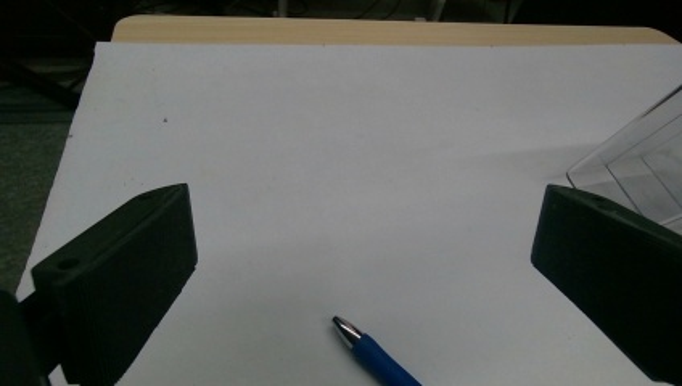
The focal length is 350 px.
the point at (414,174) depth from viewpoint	25.8 centimetres
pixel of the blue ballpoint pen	(373,354)
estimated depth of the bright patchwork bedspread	bright patchwork bedspread not found
